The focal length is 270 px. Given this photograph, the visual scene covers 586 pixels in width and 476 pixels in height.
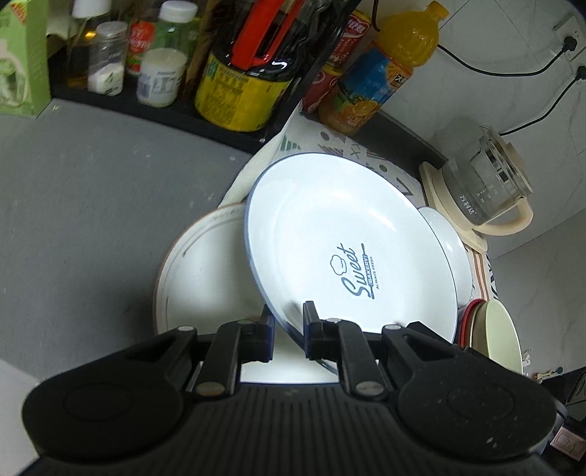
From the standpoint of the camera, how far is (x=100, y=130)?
0.237 meters

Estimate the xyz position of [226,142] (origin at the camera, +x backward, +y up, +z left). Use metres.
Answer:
(-0.303, 0.122, 0.075)

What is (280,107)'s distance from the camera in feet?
0.901

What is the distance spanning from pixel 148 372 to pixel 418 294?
22.2 centimetres

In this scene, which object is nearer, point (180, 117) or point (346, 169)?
point (346, 169)

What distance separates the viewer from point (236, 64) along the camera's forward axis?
21.7 centimetres

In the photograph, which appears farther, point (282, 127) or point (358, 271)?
point (282, 127)

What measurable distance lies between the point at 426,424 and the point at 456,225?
0.508 meters

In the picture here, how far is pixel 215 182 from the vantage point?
0.926 ft

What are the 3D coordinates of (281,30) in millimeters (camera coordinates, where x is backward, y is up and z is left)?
(-201, 205, 8)

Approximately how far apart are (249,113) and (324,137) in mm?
160

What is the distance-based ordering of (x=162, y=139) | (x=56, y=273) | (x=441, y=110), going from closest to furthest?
(x=56, y=273) < (x=162, y=139) < (x=441, y=110)

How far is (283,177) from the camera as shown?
0.655ft

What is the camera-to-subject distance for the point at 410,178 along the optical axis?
472mm

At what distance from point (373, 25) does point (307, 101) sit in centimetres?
16.5

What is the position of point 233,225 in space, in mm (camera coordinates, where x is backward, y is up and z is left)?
(-238, 18, 49)

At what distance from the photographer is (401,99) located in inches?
17.08

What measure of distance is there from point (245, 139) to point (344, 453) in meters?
0.311

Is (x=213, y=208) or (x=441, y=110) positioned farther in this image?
(x=441, y=110)

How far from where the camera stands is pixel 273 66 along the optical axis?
230 mm

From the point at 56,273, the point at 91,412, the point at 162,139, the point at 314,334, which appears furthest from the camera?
the point at 162,139

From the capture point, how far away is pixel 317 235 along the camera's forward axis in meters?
0.213

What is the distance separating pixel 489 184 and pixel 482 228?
5.56 inches
